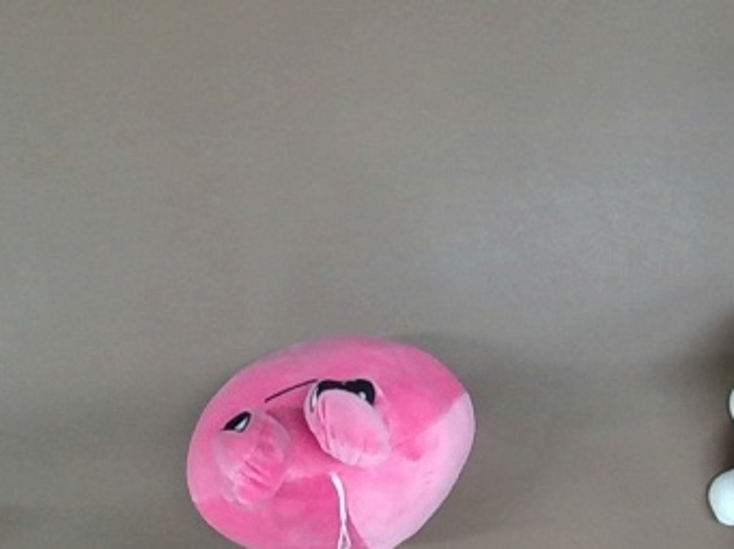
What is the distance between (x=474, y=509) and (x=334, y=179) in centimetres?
26.8

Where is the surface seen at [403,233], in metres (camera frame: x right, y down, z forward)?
(0.029, -0.030, 0.626)

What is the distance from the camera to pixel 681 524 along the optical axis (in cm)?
59.6

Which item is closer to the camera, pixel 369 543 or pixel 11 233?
pixel 369 543

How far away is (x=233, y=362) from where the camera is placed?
637 mm

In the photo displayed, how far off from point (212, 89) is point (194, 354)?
19.8cm

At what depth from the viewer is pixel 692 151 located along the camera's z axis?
0.604 m

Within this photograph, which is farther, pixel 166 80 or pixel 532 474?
pixel 166 80

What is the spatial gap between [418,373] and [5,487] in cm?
34.9

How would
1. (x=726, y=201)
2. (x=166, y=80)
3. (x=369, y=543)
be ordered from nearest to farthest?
(x=369, y=543) < (x=726, y=201) < (x=166, y=80)

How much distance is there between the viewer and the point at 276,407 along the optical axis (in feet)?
1.626

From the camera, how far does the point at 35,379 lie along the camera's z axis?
0.653m

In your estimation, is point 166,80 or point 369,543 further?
point 166,80

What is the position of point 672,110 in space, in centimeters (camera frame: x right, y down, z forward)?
(22.7, -12.2, 60.7)

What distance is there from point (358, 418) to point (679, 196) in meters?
0.319

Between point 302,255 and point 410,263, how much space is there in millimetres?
81

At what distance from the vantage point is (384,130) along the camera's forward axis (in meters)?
0.630

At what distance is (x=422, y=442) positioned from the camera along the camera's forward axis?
0.497 m

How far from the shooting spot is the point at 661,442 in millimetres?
600

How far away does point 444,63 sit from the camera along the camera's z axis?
62.7 centimetres

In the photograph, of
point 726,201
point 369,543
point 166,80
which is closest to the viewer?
point 369,543

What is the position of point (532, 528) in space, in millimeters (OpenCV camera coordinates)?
(125, 192, 609)

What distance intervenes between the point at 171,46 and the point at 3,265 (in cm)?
20.8
